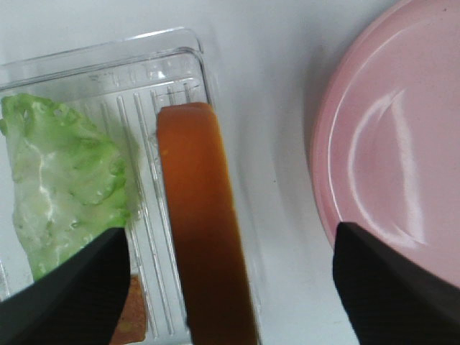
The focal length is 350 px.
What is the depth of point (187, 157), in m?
0.10
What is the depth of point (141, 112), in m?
0.23
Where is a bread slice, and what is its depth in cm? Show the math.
Position in the image: (205, 237)
Edges: (172, 232), (236, 221)
Size in the image = sqrt((236 - 172)^2 + (232 - 221)^2) = 65 px
Physical size: about 1.8 cm
Distance from the camera = focal length * physical size / size in the image = 350 * 1.8 / 65 = 9.7 cm
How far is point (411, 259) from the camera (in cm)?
22.8
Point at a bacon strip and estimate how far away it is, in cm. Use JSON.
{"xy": [133, 320], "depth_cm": 23.3}
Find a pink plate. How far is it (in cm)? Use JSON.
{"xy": [387, 158], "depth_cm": 22.4}
